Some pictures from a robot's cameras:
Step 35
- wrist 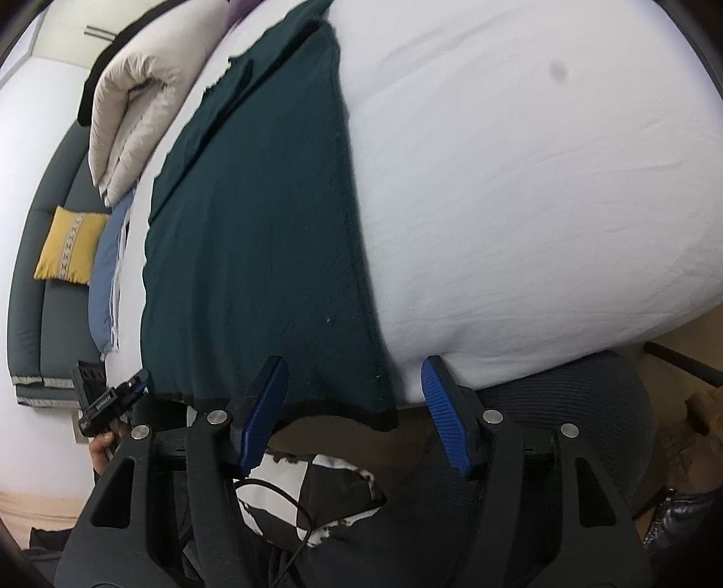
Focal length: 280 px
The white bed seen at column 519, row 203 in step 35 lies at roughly ten centimetres from the camera.
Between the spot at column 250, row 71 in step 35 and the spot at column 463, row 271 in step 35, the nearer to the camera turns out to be the spot at column 463, row 271 in step 35.
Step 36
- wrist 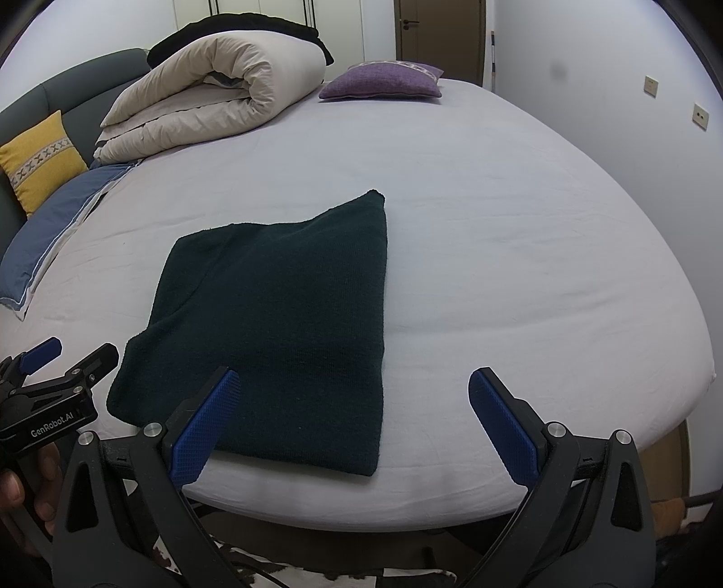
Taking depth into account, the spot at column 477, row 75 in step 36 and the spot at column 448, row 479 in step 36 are two hundred ninety-one centimetres apart.
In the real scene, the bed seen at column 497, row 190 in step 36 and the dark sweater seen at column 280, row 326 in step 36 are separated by forty centimetres, point to point.
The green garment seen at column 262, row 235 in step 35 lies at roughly nineteen centimetres from the camera.
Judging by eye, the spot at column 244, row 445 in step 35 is six centimetres from the camera.
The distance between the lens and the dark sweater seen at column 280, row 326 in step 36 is twenty-six centimetres.
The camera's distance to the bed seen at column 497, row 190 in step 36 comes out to forty centimetres.
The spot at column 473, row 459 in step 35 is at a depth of six centimetres.
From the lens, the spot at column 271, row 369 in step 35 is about ten centimetres away.
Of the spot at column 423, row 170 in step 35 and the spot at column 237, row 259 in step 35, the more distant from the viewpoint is the spot at column 237, row 259 in step 35.
